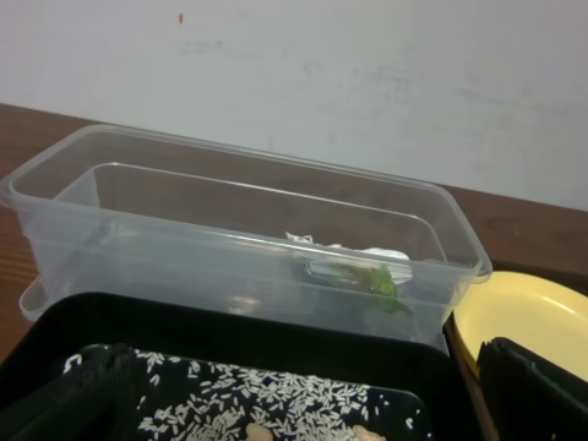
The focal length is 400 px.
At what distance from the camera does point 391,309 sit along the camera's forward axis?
0.871 feet

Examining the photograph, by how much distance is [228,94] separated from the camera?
0.56 m

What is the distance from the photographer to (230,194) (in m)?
0.36

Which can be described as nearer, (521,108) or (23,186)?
(23,186)

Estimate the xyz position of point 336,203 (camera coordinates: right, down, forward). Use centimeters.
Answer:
(3.9, -1.5, 36.2)

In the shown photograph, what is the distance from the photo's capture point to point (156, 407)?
9.58 inches

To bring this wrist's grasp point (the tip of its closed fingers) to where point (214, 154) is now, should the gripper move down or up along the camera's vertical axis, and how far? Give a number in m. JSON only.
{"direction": "up", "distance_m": 0.090}

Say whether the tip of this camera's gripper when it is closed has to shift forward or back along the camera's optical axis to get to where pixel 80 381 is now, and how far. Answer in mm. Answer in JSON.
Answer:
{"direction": "back", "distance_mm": 19}

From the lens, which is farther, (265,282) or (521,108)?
(521,108)

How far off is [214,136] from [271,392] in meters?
0.42

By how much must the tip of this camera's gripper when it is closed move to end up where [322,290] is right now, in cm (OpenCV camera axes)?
(1.7, 1.2, 16.4)

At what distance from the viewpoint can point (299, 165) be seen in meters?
0.35

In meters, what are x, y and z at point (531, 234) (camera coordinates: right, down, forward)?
(0.318, 0.019, 0.520)

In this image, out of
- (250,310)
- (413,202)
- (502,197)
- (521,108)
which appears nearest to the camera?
(250,310)

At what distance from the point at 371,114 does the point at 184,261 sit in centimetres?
40.0

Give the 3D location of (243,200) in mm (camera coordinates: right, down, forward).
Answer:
(-46, -18, 366)

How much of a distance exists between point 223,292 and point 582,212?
615 mm

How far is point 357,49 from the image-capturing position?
1.709 ft

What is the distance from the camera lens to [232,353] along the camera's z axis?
27.3 centimetres

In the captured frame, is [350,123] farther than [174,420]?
Yes

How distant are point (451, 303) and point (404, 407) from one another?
0.08 meters

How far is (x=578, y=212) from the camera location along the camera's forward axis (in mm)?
611

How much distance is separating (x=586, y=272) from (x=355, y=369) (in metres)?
0.36

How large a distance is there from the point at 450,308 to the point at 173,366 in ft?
0.62

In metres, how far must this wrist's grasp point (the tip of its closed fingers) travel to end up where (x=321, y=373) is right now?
0.20

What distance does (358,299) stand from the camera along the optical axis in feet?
0.86

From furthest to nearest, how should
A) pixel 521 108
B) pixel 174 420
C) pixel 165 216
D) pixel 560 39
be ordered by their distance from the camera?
pixel 521 108
pixel 560 39
pixel 165 216
pixel 174 420
